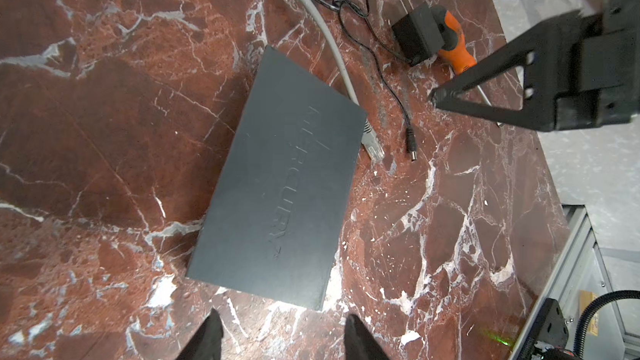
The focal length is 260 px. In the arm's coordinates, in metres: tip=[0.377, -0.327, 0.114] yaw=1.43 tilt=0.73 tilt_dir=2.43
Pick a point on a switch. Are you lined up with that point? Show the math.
Switch: at (282, 193)
Going straight down, the gripper lands at: (226, 284)
Gap right in the image ~ 0.039 m
Gap up in the image ~ 0.055 m
Image right, in the arm's axes = (cos(yaw), sin(yaw)) = (cos(1.43), sin(1.43)) = (0.140, 0.990)
Image up, in the arm's axes = (-sin(yaw), cos(yaw)) = (-0.990, 0.140)
Move = gap right * image right + gap up * image up = 0.039 * (0.140, 0.990) + 0.055 * (-0.990, 0.140) = (-0.049, 0.046) m
Goal = tip + move = (0.377, -0.327) + (-0.049, 0.046) = (0.328, -0.281) m
Distance to move = sqrt((-0.049)**2 + 0.046**2) = 0.067 m
Lined up (within 0.02 m)? 0.067 >= 0.02, so no
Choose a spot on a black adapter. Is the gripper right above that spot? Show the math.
Black adapter: at (418, 34)
Going straight down, the gripper lands at: (226, 284)
Gap right in the image ~ 0.196 m
Gap up in the image ~ 0.215 m
Image right, in the arm's axes = (cos(yaw), sin(yaw)) = (cos(1.43), sin(1.43)) = (0.140, 0.990)
Image up, in the arm's axes = (-sin(yaw), cos(yaw)) = (-0.990, 0.140)
Move = gap right * image right + gap up * image up = 0.196 * (0.140, 0.990) + 0.215 * (-0.990, 0.140) = (-0.185, 0.224) m
Goal = tip + move = (0.377, -0.327) + (-0.185, 0.224) = (0.192, -0.103) m
Distance to move = sqrt((-0.185)**2 + 0.224**2) = 0.291 m
Lined up (within 0.02 m)? 0.291 >= 0.02, so no
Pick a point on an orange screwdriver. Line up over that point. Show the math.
Orange screwdriver: at (455, 45)
Going straight down, the gripper lands at: (226, 284)
Gap right in the image ~ 0.259 m
Gap up in the image ~ 0.220 m
Image right, in the arm's axes = (cos(yaw), sin(yaw)) = (cos(1.43), sin(1.43)) = (0.140, 0.990)
Image up, in the arm's axes = (-sin(yaw), cos(yaw)) = (-0.990, 0.140)
Move = gap right * image right + gap up * image up = 0.259 * (0.140, 0.990) + 0.220 * (-0.990, 0.140) = (-0.182, 0.287) m
Goal = tip + move = (0.377, -0.327) + (-0.182, 0.287) = (0.195, -0.040) m
Distance to move = sqrt((-0.182)**2 + 0.287**2) = 0.340 m
Lined up already (within 0.02 m)? 0.340 >= 0.02, so no
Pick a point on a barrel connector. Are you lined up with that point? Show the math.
Barrel connector: at (412, 151)
Going straight down, the gripper lands at: (226, 284)
Gap right in the image ~ 0.207 m
Gap up in the image ~ 0.105 m
Image right, in the arm's axes = (cos(yaw), sin(yaw)) = (cos(1.43), sin(1.43)) = (0.140, 0.990)
Image up, in the arm's axes = (-sin(yaw), cos(yaw)) = (-0.990, 0.140)
Move = gap right * image right + gap up * image up = 0.207 * (0.140, 0.990) + 0.105 * (-0.990, 0.140) = (-0.075, 0.220) m
Goal = tip + move = (0.377, -0.327) + (-0.075, 0.220) = (0.302, -0.107) m
Distance to move = sqrt((-0.075)**2 + 0.220**2) = 0.232 m
Lined up (within 0.02 m)? 0.232 >= 0.02, so no
